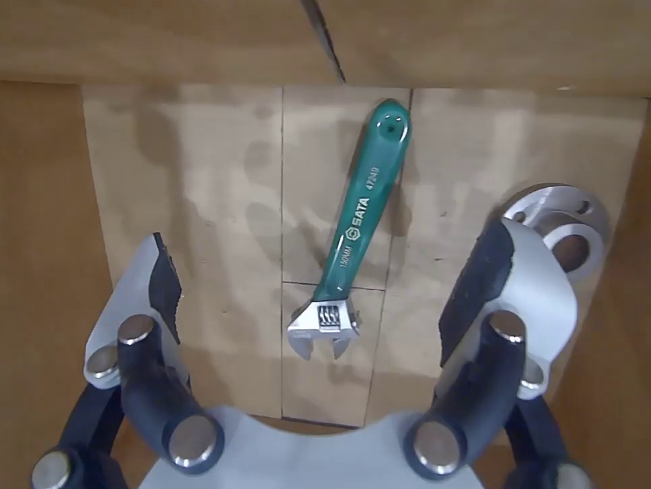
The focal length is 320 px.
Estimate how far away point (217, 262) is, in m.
0.192
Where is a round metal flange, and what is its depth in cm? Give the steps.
Location: (568, 216)
Edge pixels: (531, 189), (603, 257)
Size in the image = sqrt((603 - 531)^2 + (257 - 189)^2) = 99 px
True size ≈ 4.3 cm
Distance from the camera = focal length * true size / size in the image = 320 * 4.3 / 99 = 13.9 cm
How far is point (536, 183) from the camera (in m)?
0.154
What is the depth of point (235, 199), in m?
0.178
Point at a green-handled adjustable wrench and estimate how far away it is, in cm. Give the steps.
Location: (329, 315)
Edge pixels: (320, 338), (408, 113)
Size in the image = sqrt((408 - 320)^2 + (338 - 113)^2) = 242 px
True size ≈ 12.3 cm
Distance from the camera = focal length * true size / size in the image = 320 * 12.3 / 242 = 16.3 cm
